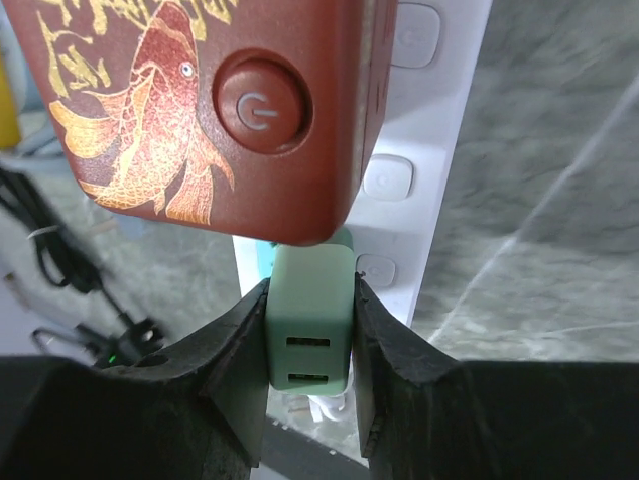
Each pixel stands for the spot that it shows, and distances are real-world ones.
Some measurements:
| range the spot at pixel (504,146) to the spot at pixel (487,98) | 18 millimeters |
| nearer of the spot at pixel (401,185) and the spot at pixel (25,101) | the spot at pixel (401,185) |
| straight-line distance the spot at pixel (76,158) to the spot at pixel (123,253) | 308 millimeters |
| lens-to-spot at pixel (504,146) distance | 135 millimeters |
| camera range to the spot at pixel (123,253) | 350 millimeters |
